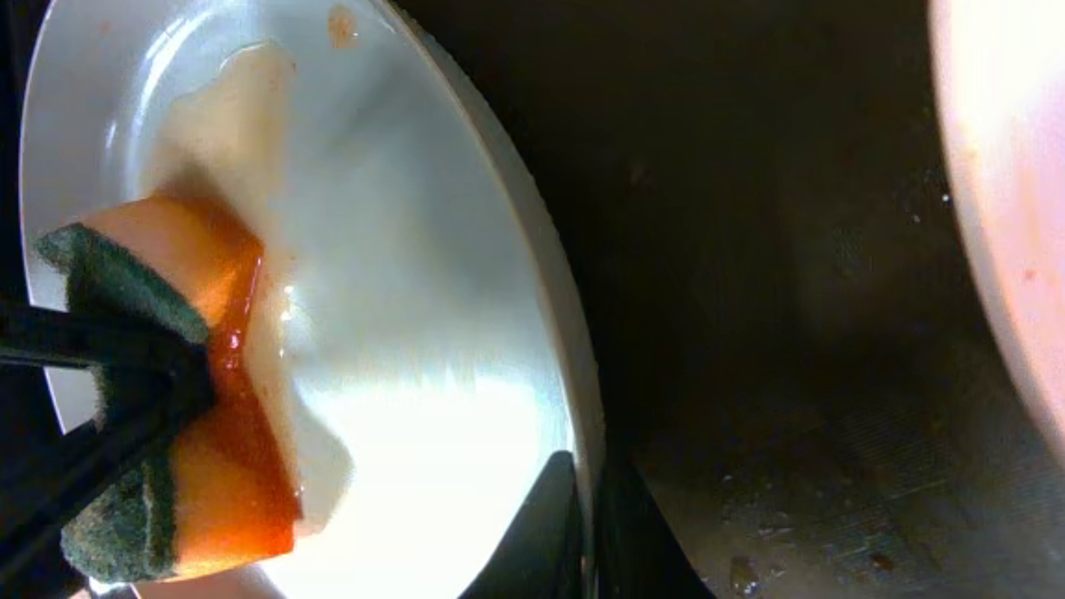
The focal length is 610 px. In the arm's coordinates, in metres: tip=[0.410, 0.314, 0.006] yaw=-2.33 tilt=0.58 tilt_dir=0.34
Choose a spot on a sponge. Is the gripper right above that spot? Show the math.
Sponge: pixel (155, 261)
Spot straight below the gripper: (624, 450)
Gap right in the picture ≈ -0.120 m
Gap up in the picture ≈ 0.025 m
Picture right, in the arm's axes = (cos(yaw), sin(yaw)) = (cos(-2.33), sin(-2.33)) = (-0.688, -0.725)
Picture up, in the arm's axes = (-sin(yaw), cos(yaw)) = (0.725, -0.688)
Move = gap right × picture right + gap up × picture up = -0.120 × (-0.688, -0.725) + 0.025 × (0.725, -0.688) = (0.101, 0.070) m
Target = tip + move = (0.410, 0.314) + (0.101, 0.070) = (0.511, 0.384) m
Distance to move = √(0.101² + 0.070²) = 0.123 m
Lined up (within 0.02 m)? 0.123 ≥ 0.02, so no
